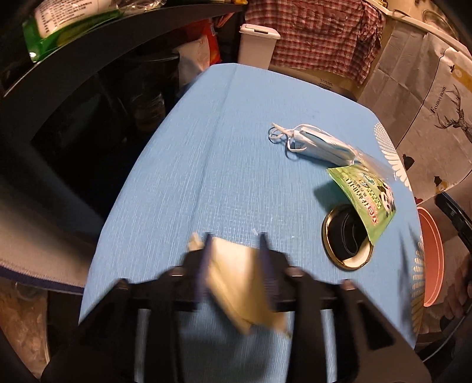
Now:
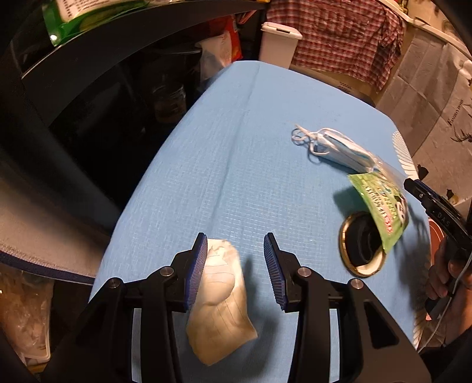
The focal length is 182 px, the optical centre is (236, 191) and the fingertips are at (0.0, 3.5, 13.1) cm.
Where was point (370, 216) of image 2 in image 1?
[352, 208]
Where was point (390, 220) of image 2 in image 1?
[375, 210]
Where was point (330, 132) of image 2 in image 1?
[307, 128]
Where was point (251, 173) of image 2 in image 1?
[228, 175]
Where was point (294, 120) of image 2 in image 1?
[270, 119]
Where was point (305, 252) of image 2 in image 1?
[287, 248]
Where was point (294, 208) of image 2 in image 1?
[273, 206]
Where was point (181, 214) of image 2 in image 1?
[161, 220]
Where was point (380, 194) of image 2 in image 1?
[362, 185]
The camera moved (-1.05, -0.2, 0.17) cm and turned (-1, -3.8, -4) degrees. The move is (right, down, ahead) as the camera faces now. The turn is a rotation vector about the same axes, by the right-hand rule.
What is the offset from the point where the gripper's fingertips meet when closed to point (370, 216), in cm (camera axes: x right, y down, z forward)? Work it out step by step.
Same point in image 1: (352, 208)
Lens distortion: too large to triangulate
Estimated depth ≈ 16.1 cm
Right of the camera ≈ 15.0 cm
Down from the camera ≈ 2.8 cm
From the fingertips = (right, down, depth) - fingertips = (15.0, 2.8, 16.1) - (0.0, 3.5, 13.1) = (15.0, -0.7, 3.0) cm
Between the fingers? no
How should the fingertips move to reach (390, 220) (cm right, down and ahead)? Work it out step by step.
Same point in image 1: (375, 210)
Lens distortion: too large to triangulate
Estimated depth ≈ 15.0 cm
Right of the camera ≈ 17.8 cm
Down from the camera ≈ 3.3 cm
From the fingertips = (right, down, depth) - fingertips = (17.8, 3.3, 15.0) - (0.0, 3.5, 13.1) = (17.8, -0.2, 1.9) cm
Between the fingers? no
